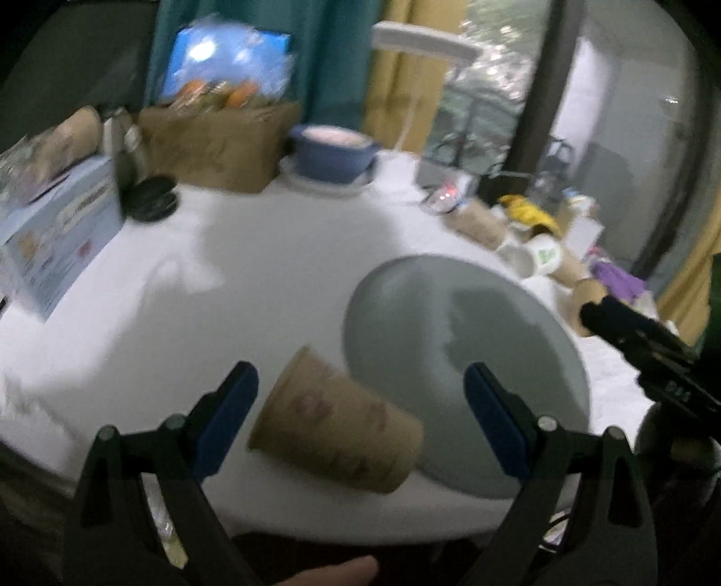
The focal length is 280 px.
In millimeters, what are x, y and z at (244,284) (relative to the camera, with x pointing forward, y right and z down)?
(250, -111, -8)

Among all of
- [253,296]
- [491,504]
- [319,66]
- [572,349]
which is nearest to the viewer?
[491,504]

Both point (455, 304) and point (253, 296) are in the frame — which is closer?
point (253, 296)

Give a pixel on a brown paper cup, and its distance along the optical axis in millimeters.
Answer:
[336,426], 114 millimeters

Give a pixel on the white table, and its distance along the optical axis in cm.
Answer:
[235,271], 26.0 cm

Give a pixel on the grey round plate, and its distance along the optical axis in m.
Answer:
[473,352], 0.252 m

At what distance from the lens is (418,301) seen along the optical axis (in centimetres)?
29.0

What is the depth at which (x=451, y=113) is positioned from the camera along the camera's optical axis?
55.1 centimetres

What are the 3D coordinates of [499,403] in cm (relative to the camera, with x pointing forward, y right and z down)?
(8.1, 4.9, 3.8)

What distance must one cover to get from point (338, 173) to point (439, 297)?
26.7 centimetres

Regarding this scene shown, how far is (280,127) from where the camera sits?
0.378 metres

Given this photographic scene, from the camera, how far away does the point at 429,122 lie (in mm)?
451

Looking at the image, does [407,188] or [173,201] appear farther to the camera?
[407,188]

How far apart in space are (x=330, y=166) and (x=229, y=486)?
0.433 m

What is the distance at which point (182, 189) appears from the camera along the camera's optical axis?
35.6cm

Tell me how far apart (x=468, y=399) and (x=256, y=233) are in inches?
11.64

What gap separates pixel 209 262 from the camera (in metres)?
0.260

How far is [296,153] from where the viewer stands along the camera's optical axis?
0.416m

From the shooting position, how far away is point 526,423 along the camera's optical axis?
0.068 metres

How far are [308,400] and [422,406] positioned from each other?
4.63 inches
